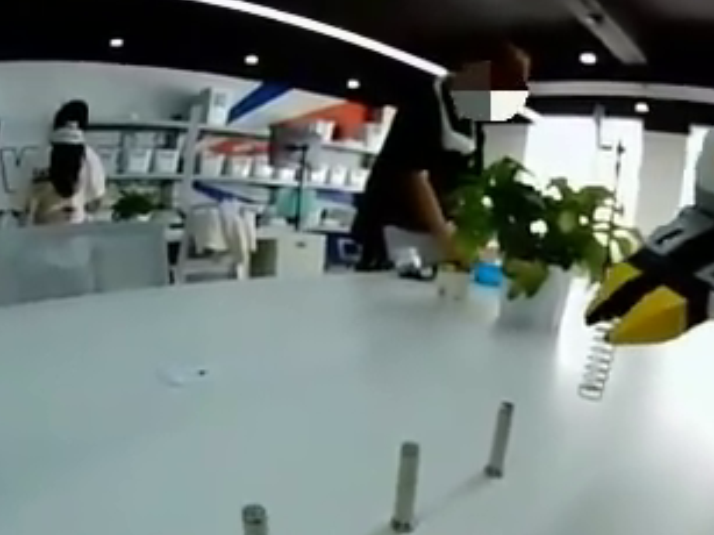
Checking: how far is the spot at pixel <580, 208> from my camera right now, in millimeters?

776 mm

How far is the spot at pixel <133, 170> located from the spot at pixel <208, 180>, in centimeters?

69.2 cm

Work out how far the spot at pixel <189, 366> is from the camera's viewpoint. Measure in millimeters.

572 mm

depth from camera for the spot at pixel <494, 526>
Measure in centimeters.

27.8 cm

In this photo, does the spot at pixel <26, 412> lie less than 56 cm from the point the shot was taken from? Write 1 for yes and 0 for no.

1

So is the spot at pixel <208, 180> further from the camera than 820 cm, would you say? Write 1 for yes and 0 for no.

0

